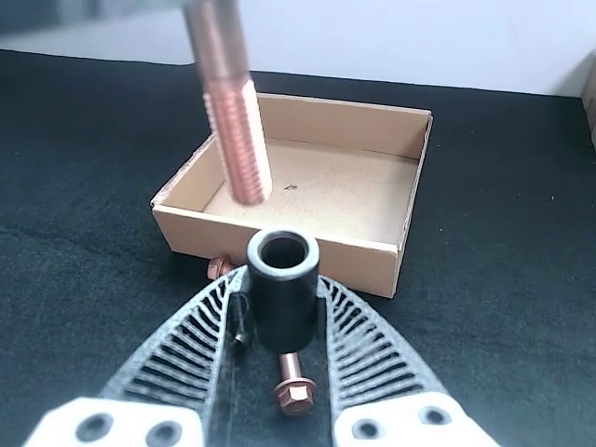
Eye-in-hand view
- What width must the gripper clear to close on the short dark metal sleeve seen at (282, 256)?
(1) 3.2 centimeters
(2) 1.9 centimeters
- 2
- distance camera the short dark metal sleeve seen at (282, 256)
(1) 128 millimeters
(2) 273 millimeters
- 1
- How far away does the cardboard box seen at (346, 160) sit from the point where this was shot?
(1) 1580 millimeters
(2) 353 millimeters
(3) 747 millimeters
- 2
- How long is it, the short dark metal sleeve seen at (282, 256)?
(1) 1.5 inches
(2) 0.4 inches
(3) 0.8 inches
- 1
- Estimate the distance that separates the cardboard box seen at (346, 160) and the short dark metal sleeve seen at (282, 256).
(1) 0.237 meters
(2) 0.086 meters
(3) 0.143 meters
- 1
